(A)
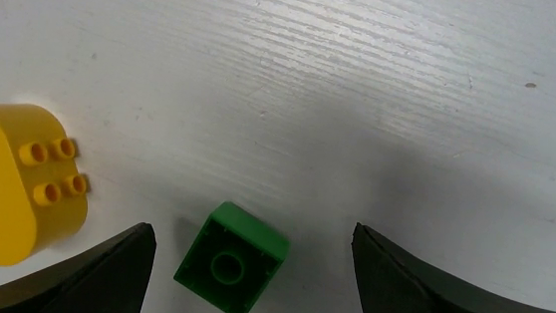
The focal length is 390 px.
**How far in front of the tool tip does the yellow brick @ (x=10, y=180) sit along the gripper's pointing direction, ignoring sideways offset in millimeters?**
10

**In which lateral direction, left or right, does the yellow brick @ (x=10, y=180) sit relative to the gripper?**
left

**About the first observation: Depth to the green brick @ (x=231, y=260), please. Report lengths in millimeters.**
149

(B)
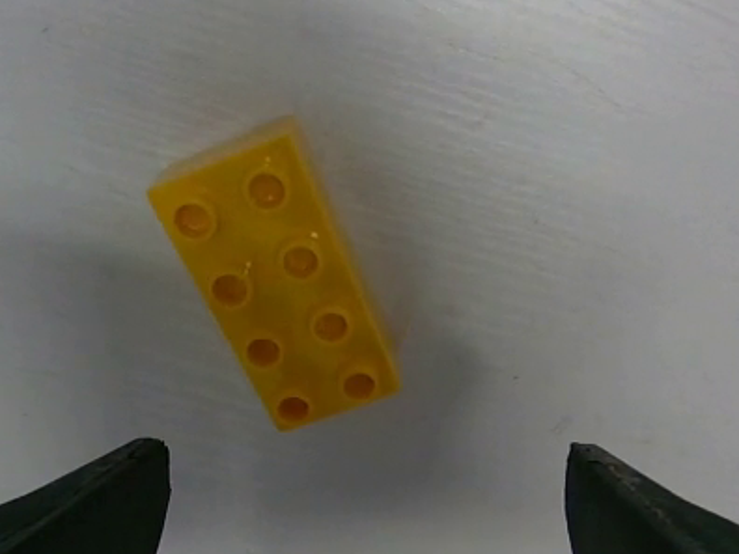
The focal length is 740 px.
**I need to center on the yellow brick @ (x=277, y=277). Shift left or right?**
left

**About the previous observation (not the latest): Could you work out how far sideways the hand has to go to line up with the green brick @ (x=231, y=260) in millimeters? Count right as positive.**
-8

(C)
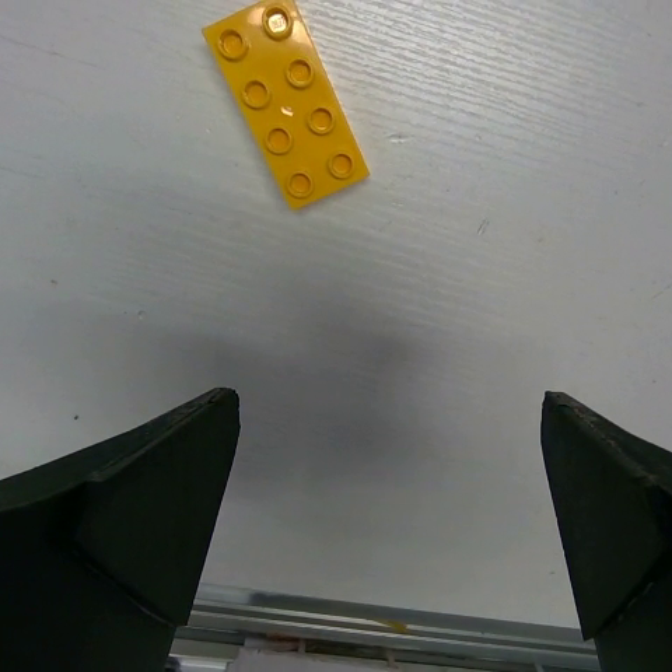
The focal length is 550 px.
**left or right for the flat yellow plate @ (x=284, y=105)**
left

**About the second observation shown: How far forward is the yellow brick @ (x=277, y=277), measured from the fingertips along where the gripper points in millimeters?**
33

